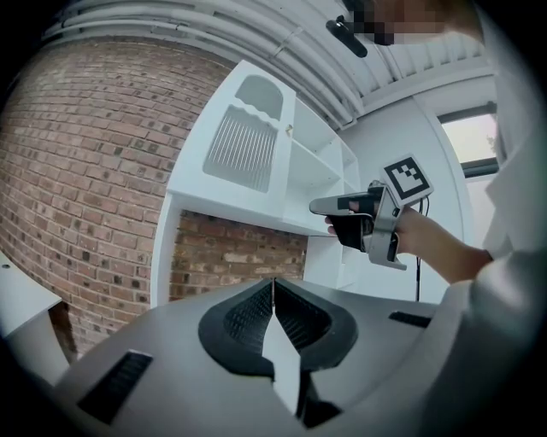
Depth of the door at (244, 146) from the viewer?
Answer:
~12.9 inches
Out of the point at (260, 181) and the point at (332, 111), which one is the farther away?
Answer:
the point at (332, 111)
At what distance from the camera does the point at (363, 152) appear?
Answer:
~45.3 inches
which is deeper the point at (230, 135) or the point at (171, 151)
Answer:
the point at (171, 151)
